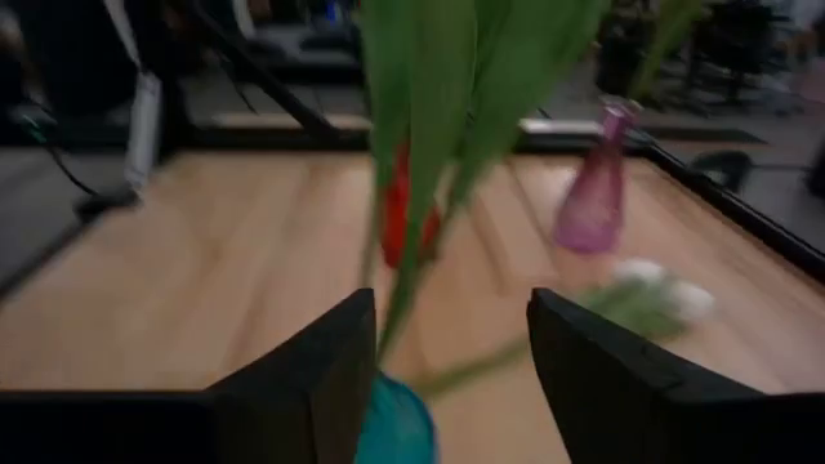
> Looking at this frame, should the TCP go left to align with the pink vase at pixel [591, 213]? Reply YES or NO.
NO.
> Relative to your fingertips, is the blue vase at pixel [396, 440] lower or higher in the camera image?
Lower.
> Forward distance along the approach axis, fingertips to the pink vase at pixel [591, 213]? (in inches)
11.7 inches.
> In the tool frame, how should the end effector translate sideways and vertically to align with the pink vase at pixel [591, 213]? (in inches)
Right by 6.3 inches, down by 2.7 inches.
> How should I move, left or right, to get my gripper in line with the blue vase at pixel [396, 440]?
Left.
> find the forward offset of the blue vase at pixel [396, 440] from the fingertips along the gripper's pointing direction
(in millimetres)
35 millimetres.
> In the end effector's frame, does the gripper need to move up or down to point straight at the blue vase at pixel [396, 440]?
Down.
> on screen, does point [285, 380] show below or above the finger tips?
Below.
